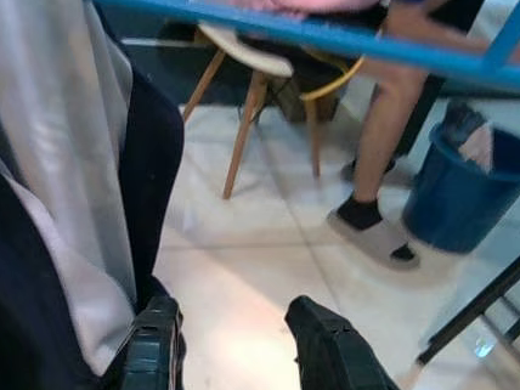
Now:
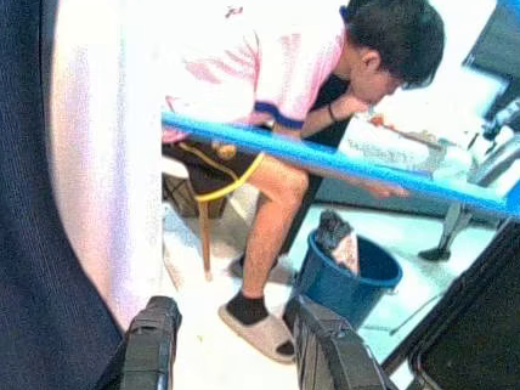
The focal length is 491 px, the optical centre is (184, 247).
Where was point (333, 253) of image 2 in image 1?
[460, 148]
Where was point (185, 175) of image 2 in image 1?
[289, 73]
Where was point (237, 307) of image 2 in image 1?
[348, 212]
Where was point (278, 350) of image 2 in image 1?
[394, 255]
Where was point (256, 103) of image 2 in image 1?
out of view
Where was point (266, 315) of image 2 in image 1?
[380, 219]
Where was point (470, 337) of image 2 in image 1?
out of view
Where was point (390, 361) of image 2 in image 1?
out of view
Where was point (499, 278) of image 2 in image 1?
out of view
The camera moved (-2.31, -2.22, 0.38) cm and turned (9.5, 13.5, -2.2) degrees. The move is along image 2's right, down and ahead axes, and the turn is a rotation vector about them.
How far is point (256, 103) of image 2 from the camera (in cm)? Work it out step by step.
Match in image 1: out of view, so can't triangulate
Estimated depth ≈ 106.1 cm
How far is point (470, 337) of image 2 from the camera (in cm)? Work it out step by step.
Match in image 1: out of view, so can't triangulate
Estimated depth ≈ 81.6 cm
